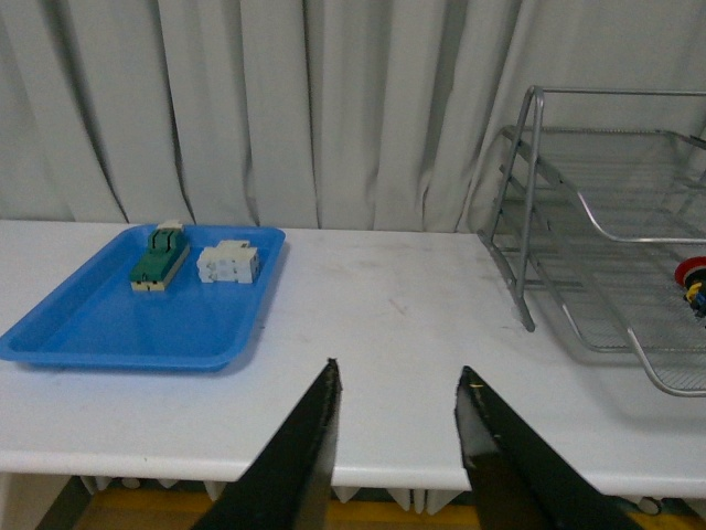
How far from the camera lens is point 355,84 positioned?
0.62m

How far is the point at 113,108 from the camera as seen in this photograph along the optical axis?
653 millimetres

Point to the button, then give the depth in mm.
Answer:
(695, 277), 439 mm

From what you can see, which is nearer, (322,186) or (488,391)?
(488,391)

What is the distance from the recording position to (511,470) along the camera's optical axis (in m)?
0.07

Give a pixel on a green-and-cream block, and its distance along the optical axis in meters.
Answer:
(158,257), 0.660 meters

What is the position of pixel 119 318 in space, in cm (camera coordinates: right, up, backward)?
(-29.7, -6.0, -55.7)

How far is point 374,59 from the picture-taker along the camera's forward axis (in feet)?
2.00

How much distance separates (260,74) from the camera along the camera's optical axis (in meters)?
0.61

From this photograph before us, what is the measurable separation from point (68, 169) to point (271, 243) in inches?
13.79

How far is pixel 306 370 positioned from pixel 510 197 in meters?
0.44

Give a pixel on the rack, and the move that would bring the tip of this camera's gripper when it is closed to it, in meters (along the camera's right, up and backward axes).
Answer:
(530, 221), offset (0.214, 0.084, -0.450)

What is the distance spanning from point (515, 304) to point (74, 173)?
2.329 feet

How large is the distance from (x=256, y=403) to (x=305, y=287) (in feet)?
0.70

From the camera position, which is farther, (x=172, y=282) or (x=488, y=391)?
(x=172, y=282)

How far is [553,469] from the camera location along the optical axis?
6.8 centimetres

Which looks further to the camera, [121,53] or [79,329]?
[121,53]

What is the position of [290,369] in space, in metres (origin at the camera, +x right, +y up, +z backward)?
(-0.067, -0.106, -0.476)

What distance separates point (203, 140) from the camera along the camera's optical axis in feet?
2.21

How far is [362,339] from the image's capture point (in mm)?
521
